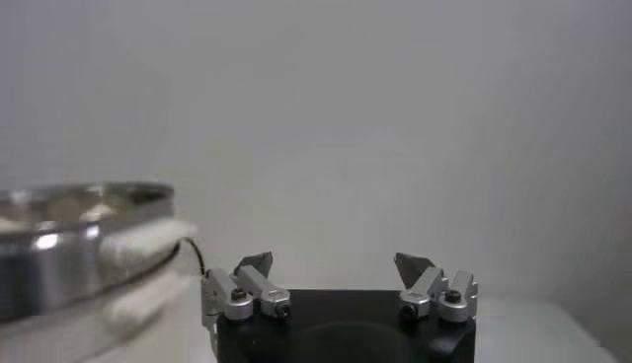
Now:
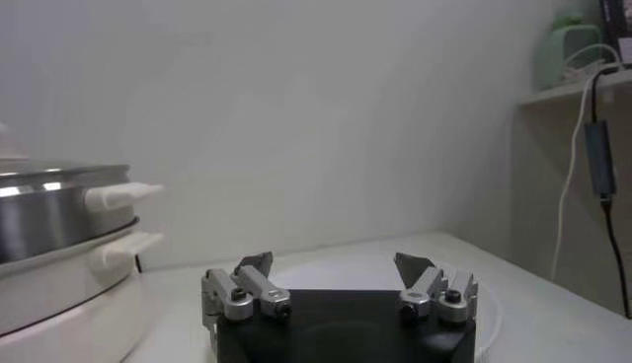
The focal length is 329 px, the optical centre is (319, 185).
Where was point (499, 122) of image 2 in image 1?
out of view
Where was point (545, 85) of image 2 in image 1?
out of view
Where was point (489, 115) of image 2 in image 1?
out of view
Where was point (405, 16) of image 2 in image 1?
[567, 24]
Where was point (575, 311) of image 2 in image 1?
out of view
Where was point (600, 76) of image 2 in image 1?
out of view
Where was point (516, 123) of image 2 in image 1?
out of view
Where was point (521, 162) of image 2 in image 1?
out of view
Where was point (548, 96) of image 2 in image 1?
out of view
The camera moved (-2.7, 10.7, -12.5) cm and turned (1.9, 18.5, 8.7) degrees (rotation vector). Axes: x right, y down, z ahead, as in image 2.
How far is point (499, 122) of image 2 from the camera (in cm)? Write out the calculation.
In image 1: out of view, so can't triangulate
Depth ≈ 86.5 cm
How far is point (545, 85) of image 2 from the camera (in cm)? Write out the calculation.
In image 1: out of view, so can't triangulate
Depth ≈ 87.2 cm
